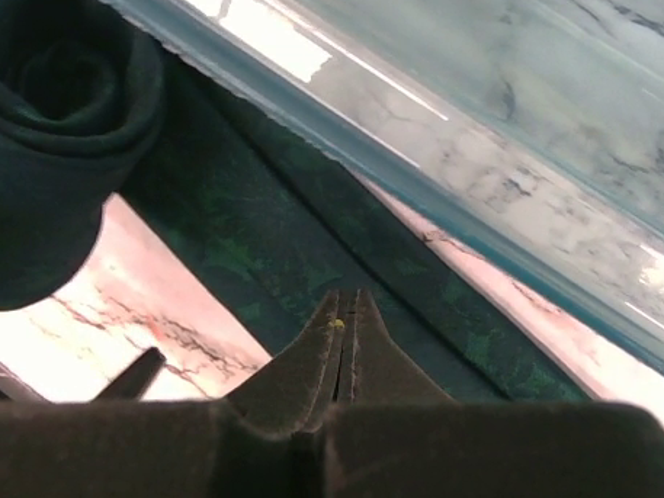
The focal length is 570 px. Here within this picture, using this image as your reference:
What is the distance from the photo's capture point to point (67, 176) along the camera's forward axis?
0.434ft

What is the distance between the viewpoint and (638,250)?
141 mm

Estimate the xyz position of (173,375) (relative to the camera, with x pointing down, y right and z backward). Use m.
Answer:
(0.051, -0.064, -0.239)

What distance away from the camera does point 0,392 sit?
30.2 centimetres

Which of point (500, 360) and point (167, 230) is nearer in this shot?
point (500, 360)

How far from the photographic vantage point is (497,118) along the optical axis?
0.141m

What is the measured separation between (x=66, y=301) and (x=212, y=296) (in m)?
0.085

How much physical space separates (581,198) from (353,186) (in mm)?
62

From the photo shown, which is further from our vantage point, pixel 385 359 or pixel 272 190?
pixel 272 190

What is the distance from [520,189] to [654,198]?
0.032 meters

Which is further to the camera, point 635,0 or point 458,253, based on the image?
point 458,253

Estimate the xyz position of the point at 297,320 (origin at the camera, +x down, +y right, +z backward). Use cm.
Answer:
(2.3, -1.1, -18.5)

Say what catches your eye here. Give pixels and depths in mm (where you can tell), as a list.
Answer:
- tie (284, 240)
- roll (28, 109): 127 mm

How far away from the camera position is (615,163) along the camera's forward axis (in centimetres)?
13.4

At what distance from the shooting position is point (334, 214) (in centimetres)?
16.8

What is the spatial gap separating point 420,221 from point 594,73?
0.197ft

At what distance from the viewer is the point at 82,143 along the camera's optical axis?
0.429 ft

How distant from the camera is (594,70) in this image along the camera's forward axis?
0.418 feet
